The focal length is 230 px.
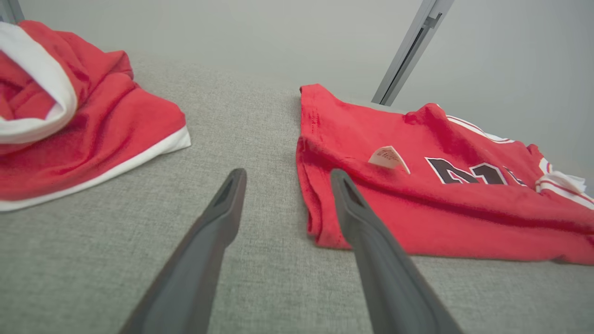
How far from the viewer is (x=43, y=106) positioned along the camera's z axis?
0.397ft

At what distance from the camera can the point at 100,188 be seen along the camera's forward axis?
0.138m

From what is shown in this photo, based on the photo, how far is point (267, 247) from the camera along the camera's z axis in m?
0.137

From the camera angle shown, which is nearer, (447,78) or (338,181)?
(338,181)

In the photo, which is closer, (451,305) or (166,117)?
(451,305)

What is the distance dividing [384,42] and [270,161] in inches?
21.96

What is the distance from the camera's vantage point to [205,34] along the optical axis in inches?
22.92

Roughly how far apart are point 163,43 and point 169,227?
652 mm

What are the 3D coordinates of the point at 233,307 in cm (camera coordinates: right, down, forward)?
(-3.1, 7.4, 11.2)

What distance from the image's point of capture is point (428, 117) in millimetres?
307

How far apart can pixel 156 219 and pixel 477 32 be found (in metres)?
0.779

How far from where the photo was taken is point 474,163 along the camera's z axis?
25.5cm

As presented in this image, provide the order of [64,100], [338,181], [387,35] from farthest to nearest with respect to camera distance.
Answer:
1. [387,35]
2. [64,100]
3. [338,181]

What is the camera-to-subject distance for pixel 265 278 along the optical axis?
124 millimetres

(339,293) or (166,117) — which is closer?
(339,293)

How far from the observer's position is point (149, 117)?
0.164m

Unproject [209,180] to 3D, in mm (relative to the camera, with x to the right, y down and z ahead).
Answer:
(-62, 14, 162)

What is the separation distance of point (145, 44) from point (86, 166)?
63.6 cm

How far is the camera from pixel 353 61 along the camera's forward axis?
61.5 cm

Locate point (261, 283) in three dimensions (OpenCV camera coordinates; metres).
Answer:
(-0.019, 0.067, 0.122)

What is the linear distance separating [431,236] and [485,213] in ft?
0.212

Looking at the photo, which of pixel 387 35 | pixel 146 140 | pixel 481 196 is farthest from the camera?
pixel 387 35

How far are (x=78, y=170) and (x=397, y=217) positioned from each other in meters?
0.212
